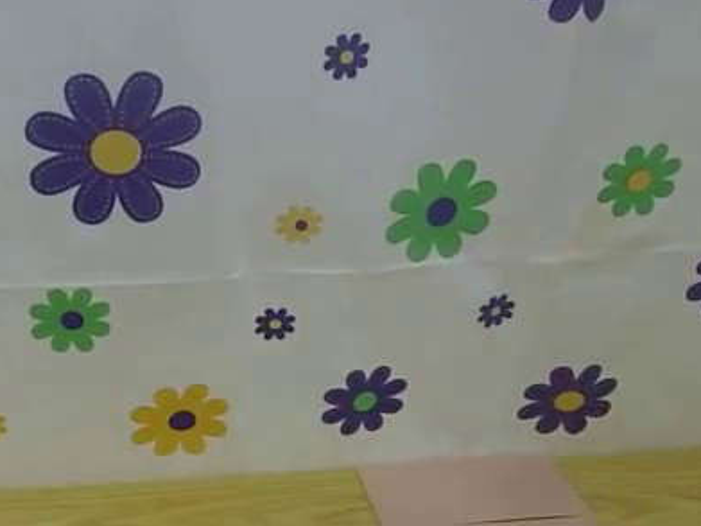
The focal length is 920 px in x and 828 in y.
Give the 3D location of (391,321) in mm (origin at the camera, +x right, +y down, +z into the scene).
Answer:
(27, 45, 640)

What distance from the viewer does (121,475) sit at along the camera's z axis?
2.047 feet

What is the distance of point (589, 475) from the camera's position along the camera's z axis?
704mm

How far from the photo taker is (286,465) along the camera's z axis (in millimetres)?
663

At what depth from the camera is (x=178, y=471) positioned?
0.640m

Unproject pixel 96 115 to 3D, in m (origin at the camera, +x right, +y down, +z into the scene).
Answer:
(-0.140, -0.091, 0.508)

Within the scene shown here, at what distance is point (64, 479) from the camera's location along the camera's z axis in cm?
61.5

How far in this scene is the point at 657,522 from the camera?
2.187 feet

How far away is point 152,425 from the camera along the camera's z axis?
0.618m

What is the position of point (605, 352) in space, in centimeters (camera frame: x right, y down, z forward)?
(17.8, 7.3, 69.7)

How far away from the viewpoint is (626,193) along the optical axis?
0.636m

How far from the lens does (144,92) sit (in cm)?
51.0
